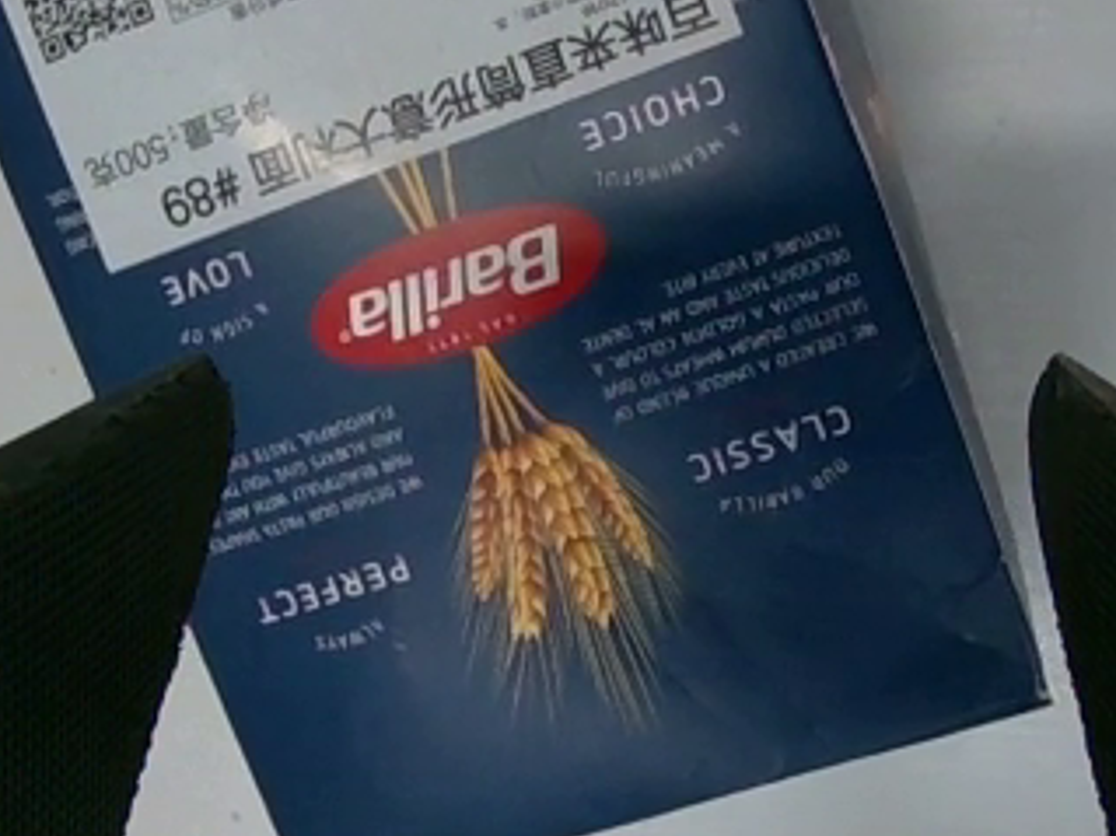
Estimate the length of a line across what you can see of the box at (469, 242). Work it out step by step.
True size ≈ 13.6 cm
Edge pixels: (86, 366), (856, 119)
Size in the image = sqrt((856 - 86)^2 + (366 - 119)^2) = 809 px
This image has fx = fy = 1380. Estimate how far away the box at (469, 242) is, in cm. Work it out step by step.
Distance = focal length * true size / size in the image = 1380 * 13.6 / 809 = 23.2 cm
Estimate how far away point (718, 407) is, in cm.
22.2
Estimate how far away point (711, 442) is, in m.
0.223
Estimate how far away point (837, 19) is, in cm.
24.8
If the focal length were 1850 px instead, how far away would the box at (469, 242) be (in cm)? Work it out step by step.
Distance = focal length * true size / size in the image = 1850 * 13.6 / 809 = 31.1 cm
